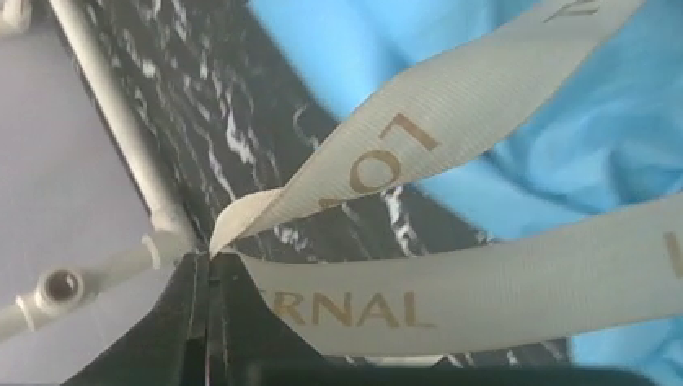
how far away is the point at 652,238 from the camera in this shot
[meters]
about 0.172 m
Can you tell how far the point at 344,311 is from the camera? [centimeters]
about 16.4 cm
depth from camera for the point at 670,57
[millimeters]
about 230 mm
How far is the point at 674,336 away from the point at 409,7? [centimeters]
about 13.1 cm
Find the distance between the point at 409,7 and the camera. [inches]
about 9.2 in
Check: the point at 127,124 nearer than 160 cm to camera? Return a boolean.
true
